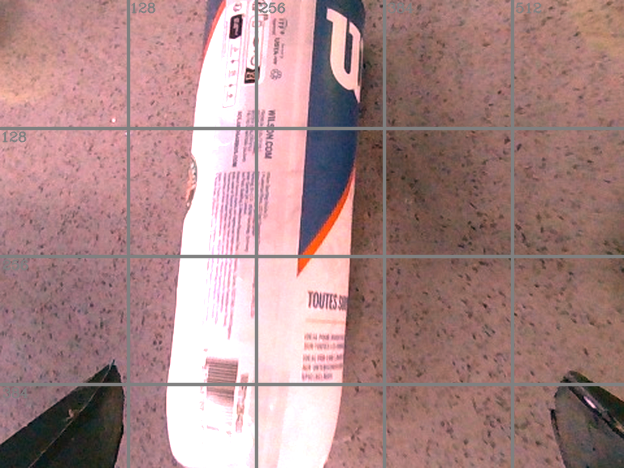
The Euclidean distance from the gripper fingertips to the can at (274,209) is 108 mm.
